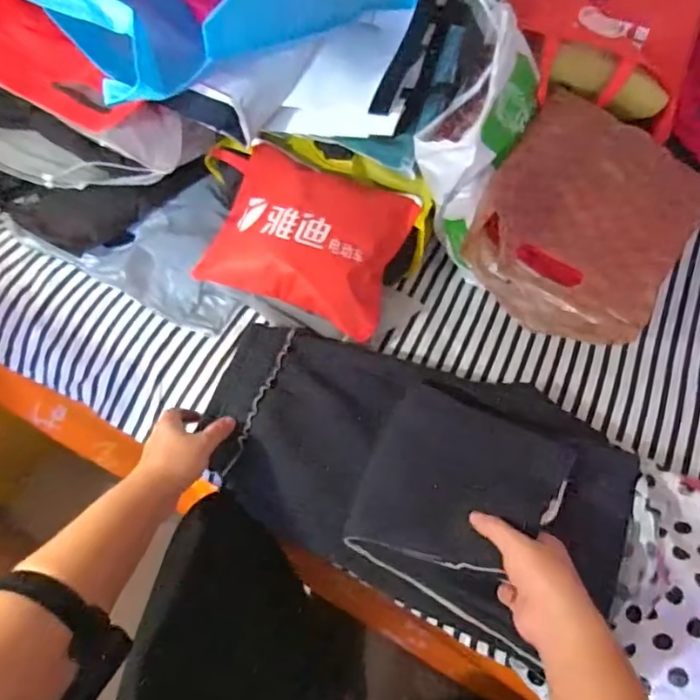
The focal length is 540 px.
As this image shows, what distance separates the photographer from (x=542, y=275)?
0.64 metres

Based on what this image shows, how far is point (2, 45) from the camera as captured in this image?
55.2 cm

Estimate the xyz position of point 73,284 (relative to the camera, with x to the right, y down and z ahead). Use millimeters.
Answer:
(-371, -89, 722)

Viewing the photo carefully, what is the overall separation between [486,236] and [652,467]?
330mm

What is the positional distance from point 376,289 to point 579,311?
238 millimetres

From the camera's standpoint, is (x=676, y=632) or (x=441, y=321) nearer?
(x=676, y=632)

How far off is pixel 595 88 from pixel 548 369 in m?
0.42

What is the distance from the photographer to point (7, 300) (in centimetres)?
70.7

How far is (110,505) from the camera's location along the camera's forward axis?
1.490 ft

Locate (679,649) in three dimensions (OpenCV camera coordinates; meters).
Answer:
(0.295, 0.268, 0.497)

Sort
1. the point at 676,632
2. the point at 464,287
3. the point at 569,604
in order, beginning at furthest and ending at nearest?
the point at 464,287
the point at 676,632
the point at 569,604

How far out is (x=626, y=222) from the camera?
2.170 feet

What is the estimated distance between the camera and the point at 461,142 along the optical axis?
60.2 cm

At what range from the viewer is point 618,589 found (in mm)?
566

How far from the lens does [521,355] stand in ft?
2.37

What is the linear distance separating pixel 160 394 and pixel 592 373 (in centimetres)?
55.2

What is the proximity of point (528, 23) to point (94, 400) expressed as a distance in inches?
30.42

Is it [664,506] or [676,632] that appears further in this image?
[664,506]

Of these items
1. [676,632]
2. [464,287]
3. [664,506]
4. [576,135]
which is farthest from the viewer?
[464,287]

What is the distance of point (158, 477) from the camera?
1.611ft

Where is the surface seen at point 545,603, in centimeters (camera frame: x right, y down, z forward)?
(15.8, 20.5, 44.7)

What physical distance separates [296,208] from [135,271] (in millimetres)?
218

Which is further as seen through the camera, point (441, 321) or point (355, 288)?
point (441, 321)
